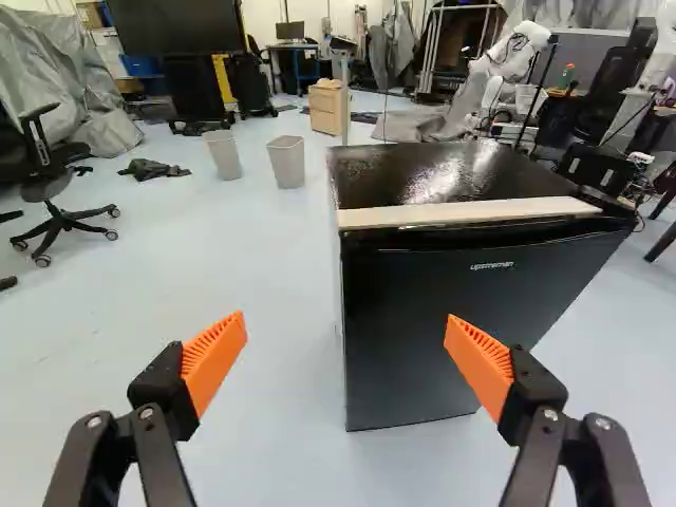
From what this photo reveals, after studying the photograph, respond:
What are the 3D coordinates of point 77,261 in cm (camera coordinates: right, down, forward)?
(-168.5, -1.8, 152.1)

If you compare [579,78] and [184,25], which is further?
[184,25]

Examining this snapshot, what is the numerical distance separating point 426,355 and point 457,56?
592.0 centimetres

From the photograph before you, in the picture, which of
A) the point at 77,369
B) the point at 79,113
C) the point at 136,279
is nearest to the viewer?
the point at 77,369

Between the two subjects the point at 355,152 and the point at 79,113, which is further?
the point at 79,113

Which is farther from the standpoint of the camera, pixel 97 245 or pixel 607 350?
pixel 97 245

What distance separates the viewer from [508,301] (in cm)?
46.8

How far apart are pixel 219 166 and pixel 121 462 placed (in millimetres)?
2714

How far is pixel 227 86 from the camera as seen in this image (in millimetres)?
4376

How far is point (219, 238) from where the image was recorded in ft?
5.600

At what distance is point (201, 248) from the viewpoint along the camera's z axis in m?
1.616

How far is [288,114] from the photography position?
4.835 m

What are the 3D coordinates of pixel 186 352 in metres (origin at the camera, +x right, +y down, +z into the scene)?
(-0.086, 0.047, 0.133)

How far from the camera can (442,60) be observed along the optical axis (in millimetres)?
4707

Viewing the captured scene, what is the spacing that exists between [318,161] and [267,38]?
5096mm

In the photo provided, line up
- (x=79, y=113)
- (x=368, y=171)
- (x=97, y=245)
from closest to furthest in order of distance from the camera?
(x=368, y=171)
(x=97, y=245)
(x=79, y=113)

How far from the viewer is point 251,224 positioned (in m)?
1.841

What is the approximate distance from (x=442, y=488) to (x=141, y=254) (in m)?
1.941

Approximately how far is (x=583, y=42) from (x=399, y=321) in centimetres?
354.3

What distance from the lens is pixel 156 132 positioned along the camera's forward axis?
390.4cm

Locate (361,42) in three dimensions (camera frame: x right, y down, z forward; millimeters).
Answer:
(341, -5908, 6627)

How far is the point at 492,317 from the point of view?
1.631 ft

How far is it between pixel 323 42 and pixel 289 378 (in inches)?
311.14
